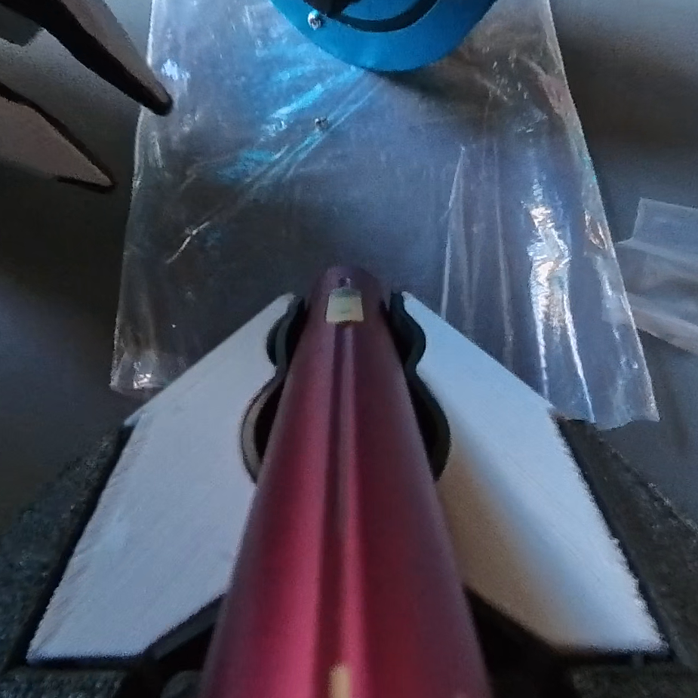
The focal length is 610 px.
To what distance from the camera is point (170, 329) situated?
0.20 metres

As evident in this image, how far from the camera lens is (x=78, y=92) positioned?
0.24 m

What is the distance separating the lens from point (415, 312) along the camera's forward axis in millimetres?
123

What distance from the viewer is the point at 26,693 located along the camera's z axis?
59 millimetres

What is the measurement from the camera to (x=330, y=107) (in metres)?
0.24

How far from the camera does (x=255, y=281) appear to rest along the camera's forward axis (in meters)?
0.21

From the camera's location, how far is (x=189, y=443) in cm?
9.0

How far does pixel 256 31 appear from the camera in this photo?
0.856ft
